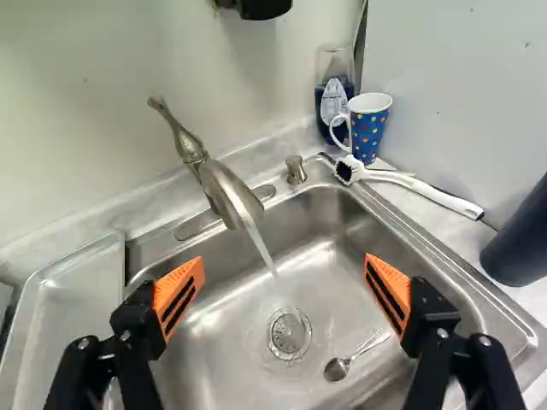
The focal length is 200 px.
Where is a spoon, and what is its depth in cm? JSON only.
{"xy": [338, 368], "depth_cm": 43.6}
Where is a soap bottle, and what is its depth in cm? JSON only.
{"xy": [333, 97], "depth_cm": 46.0}
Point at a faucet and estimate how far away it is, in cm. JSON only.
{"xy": [224, 190], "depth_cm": 24.2}
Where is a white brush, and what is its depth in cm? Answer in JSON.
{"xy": [419, 187], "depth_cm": 41.9}
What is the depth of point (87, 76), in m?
0.320
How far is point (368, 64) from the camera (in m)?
0.441
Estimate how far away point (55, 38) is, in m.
0.276
